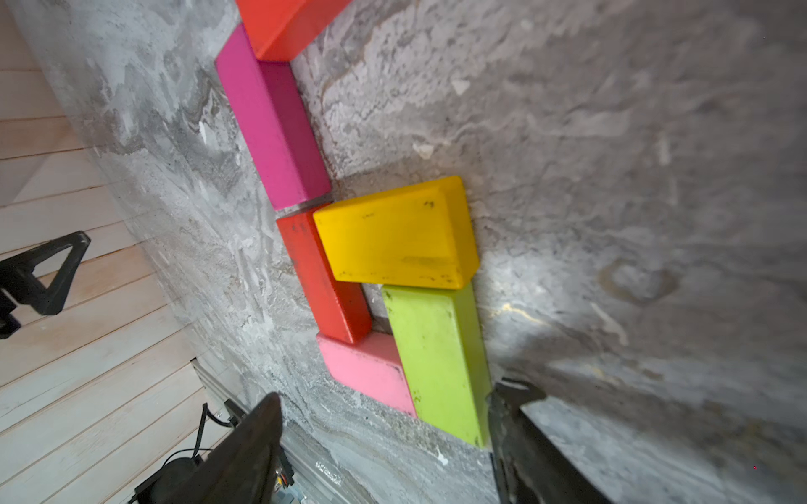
(1) Operator check: the lime green block at x=436, y=358 left or right of TCP?
Options: right | left
Solution: right
(2) If I'm the end effector, what's the offset to the yellow block at x=398, y=236 from my fingertips?
Options: right 0.3 cm / up 5.1 cm / forward 2.0 cm | right 0.3 cm / down 5.1 cm / forward 2.0 cm
Solution: right 0.3 cm / up 5.1 cm / forward 2.0 cm
(3) how much further does the gripper need to advance to be level with the lime green block at x=436, y=358
Give it in centimeters.
Solution: 1.3 cm.
(4) I'm the arm. In my wrist camera, how far is the lime green block at x=436, y=358 above or below where I'm pointing? Give it in centimeters.
Solution: Up 0.9 cm.
